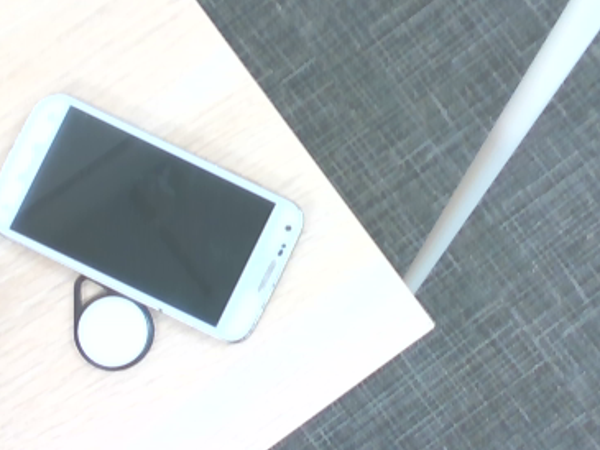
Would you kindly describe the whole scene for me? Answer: A white smartphone with a dark screen lies on a pale wooden table, next to a round white tag with a black rim. Beyond the table's corner there is a grey woven-looking carpet, with a pale pole-like shape, possibly a table leg, angling across it.
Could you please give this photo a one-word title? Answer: Tabletop
Q: distance between the small round tag at (x=114, y=330) and the white phone at (x=147, y=217)? Answer in inches. Just the number. Answer: 2.1
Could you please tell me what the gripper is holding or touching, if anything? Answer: Nothing that can be seen.
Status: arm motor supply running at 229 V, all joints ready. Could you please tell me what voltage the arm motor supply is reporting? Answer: The arm motor supply is reporting 229 V.
